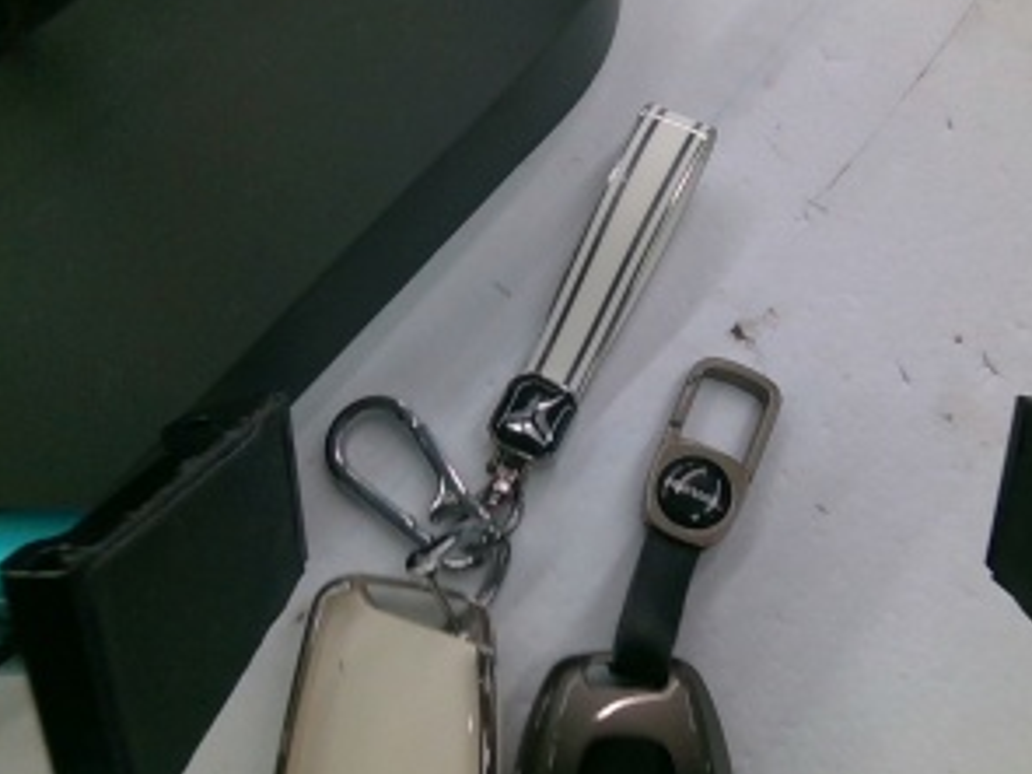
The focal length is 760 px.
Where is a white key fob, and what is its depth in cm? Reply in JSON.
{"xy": [386, 702], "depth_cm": 13.9}
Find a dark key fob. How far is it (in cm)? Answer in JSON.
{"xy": [624, 740], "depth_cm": 13.5}
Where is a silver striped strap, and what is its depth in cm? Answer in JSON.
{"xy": [617, 260], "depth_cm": 17.9}
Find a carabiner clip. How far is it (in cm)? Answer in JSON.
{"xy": [386, 467], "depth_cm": 16.9}
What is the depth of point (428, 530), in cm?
16.3
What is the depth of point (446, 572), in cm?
15.8
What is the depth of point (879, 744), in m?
0.151
